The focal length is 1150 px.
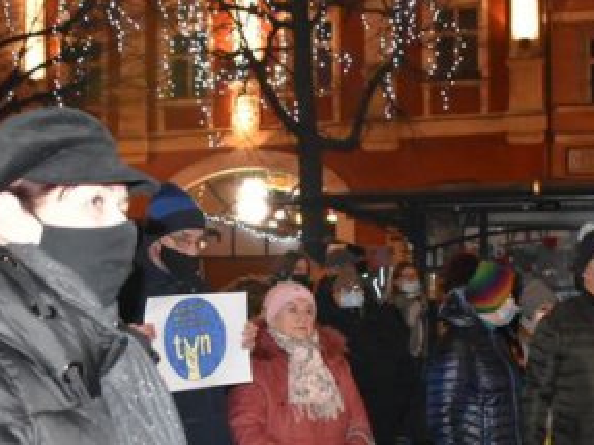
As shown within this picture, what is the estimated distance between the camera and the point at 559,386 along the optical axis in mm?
5480

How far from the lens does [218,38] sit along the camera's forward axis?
25.4m

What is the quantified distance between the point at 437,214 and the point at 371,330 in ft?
13.4

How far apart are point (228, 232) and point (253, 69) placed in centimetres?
420

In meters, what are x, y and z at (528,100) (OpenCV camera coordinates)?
(5.17, -2.72, 25.66)

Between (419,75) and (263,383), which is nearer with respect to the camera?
(263,383)

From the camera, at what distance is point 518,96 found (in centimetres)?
2573

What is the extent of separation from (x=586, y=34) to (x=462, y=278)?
2055cm

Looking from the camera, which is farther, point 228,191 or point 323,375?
point 228,191

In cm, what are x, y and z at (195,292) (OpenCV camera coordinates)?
(-46, 32, 522)

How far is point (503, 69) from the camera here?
25902 mm

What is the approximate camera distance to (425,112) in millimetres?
26688

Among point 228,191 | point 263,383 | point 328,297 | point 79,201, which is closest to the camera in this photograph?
point 79,201

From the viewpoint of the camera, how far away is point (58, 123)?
221 centimetres

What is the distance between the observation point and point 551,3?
2583 cm

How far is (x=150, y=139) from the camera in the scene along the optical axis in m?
28.5

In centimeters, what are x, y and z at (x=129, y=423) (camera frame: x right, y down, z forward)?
(-32, 38, 219)

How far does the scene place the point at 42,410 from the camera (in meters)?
1.95

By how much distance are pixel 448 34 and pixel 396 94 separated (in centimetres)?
200

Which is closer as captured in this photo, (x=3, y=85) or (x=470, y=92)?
(x=3, y=85)

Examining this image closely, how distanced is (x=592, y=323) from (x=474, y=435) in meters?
0.78

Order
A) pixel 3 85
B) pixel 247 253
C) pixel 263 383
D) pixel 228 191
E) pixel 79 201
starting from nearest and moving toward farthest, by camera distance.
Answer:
pixel 79 201 < pixel 263 383 < pixel 3 85 < pixel 247 253 < pixel 228 191

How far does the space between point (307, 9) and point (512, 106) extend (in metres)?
7.56
